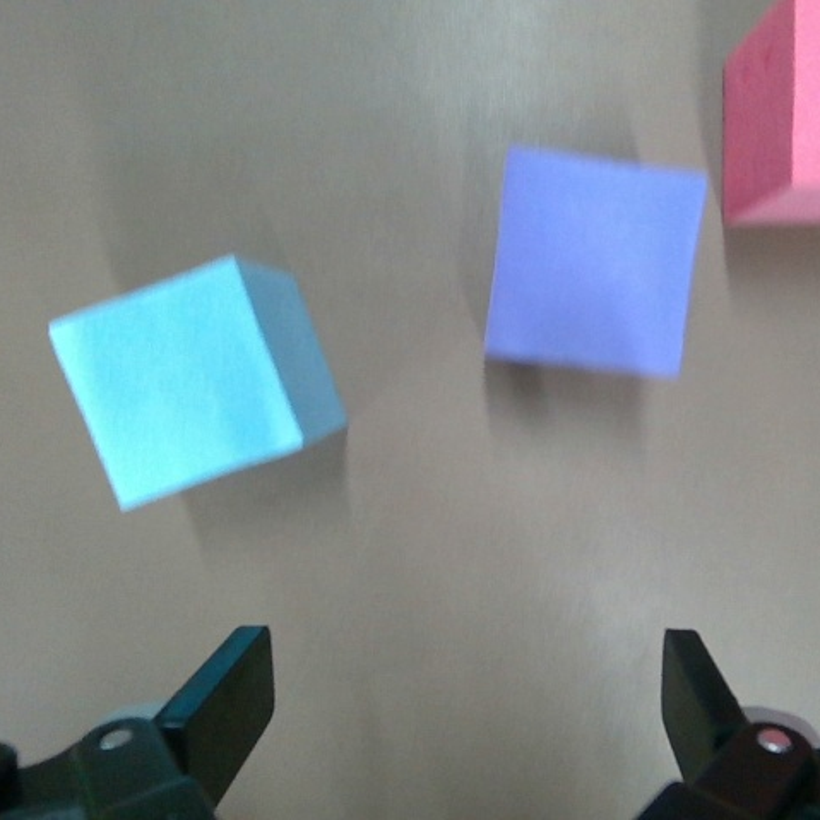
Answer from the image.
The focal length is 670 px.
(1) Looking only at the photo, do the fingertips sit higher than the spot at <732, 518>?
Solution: no
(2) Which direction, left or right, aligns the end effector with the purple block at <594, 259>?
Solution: right
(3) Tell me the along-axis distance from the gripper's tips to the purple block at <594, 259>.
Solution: about 0.041 m
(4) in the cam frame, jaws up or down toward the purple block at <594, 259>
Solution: up
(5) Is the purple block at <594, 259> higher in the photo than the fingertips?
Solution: yes
